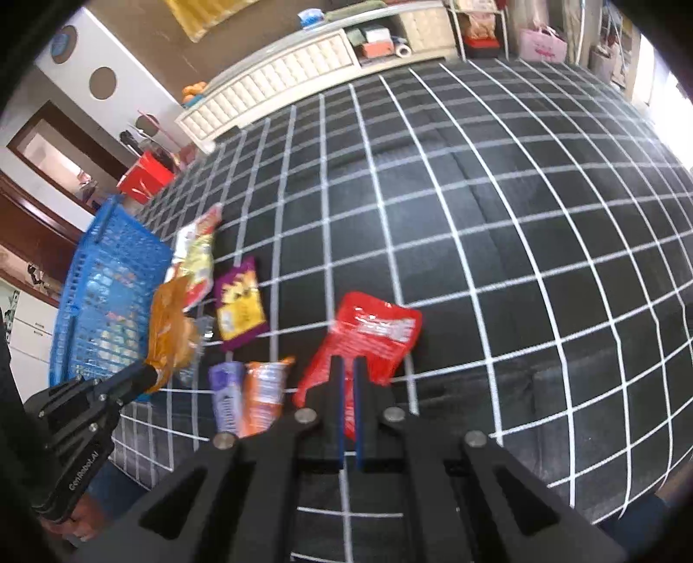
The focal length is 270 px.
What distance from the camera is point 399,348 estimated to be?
16.5 centimetres

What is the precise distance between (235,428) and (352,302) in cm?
13.3

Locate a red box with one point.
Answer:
[145,176]

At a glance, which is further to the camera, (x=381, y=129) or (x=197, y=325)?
(x=381, y=129)

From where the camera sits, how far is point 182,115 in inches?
45.14

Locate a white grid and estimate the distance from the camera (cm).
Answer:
(477,217), 18.5 cm

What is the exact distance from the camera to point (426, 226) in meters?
0.198

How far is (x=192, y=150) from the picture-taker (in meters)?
1.621

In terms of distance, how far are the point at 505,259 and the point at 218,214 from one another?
1.054ft

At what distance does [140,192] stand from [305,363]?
222.7 cm

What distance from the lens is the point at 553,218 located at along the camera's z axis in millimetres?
159

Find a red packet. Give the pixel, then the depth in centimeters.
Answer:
(373, 334), 17.4 centimeters

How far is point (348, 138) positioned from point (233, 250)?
0.614ft

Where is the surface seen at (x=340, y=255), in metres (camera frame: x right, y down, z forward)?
(-0.007, -0.033, 0.217)

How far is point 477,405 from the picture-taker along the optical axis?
14.1 centimetres

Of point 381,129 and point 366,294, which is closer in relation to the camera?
point 366,294

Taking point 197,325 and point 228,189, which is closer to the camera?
point 197,325

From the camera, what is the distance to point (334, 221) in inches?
9.17

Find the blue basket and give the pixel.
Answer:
(100, 234)

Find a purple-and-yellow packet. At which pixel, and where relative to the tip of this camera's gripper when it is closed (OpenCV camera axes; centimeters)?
(241, 303), offset (-9.8, -2.8, 9.7)

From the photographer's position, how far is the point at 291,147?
12.27 inches

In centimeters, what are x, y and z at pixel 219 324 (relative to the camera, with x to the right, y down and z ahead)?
(-12.8, 2.9, 24.0)
